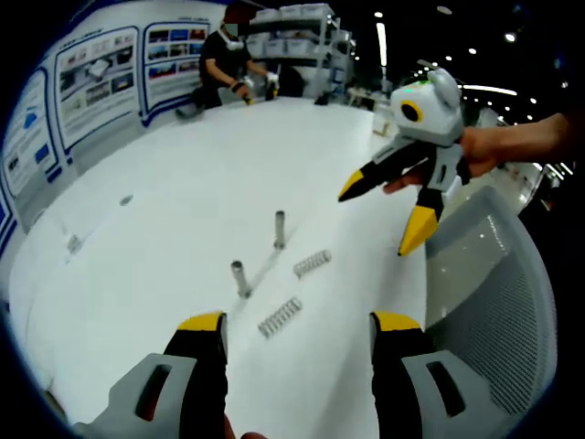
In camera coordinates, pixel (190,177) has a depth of 385 mm.
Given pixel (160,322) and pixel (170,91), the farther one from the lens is pixel (170,91).
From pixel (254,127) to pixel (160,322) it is 700 mm.
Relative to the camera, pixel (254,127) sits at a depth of 670 mm.
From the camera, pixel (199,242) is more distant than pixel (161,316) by 88 mm.
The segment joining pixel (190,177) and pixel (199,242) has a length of 207 mm.
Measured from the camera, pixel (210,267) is 231 mm away.
